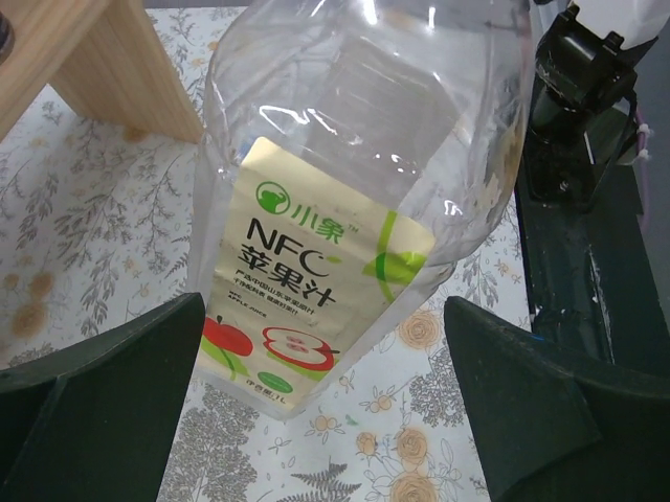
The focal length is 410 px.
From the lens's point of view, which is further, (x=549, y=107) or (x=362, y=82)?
(x=549, y=107)

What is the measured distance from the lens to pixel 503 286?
0.414 metres

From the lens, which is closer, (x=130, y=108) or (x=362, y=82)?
(x=362, y=82)

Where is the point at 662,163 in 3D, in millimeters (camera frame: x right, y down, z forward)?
(381, -104, 460)

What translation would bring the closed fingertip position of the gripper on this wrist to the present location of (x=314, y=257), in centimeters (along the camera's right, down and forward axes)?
(-0.2, -1.7, -4.3)

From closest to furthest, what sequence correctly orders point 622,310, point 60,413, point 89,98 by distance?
point 60,413
point 622,310
point 89,98

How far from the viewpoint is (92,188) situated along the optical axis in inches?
19.76

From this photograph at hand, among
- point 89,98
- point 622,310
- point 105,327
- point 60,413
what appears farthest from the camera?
point 89,98

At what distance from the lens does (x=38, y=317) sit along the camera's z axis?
1.433ft

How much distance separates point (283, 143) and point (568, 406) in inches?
3.09

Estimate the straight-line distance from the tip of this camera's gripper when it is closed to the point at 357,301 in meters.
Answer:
0.038

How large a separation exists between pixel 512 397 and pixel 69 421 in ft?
0.307

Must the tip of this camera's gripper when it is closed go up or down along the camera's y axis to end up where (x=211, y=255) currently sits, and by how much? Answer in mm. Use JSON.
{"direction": "up", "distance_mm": 18}

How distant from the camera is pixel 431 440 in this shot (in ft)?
1.183

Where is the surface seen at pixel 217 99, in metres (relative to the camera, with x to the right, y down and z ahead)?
(-0.027, -0.038, 0.100)

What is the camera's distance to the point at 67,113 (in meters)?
0.558

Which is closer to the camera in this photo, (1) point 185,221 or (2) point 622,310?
(2) point 622,310

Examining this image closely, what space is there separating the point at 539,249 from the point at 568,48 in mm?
192

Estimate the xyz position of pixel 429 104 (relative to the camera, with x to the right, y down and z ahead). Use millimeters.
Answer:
(22, -32, 88)

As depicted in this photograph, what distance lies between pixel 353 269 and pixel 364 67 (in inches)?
1.86

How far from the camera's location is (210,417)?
38.2cm

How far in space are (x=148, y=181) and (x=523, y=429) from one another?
0.503 metres

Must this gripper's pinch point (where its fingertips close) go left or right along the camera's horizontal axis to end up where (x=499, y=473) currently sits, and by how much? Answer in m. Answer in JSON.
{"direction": "right", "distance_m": 0.045}

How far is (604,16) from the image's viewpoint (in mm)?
339

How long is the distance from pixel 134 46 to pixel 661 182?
0.573 m

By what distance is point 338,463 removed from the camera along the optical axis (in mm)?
359

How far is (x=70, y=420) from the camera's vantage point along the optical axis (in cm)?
7.4
